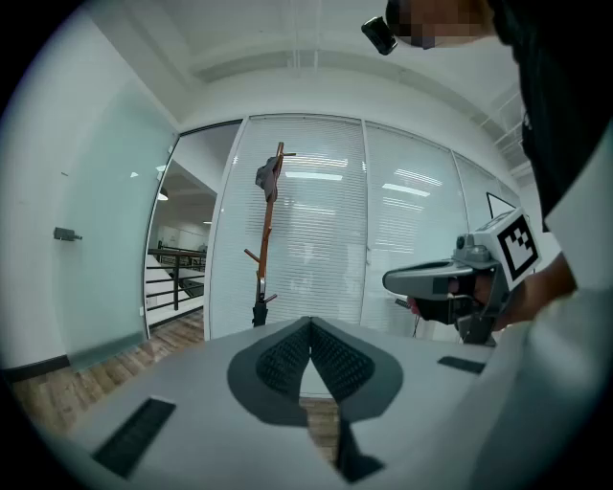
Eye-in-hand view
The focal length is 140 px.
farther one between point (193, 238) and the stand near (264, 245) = point (193, 238)
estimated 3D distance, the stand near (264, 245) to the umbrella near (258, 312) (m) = 0.303
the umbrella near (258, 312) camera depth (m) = 0.576
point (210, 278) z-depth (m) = 0.880
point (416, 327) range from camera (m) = 0.782
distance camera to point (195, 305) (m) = 1.872
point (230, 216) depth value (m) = 0.948
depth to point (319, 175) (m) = 0.966
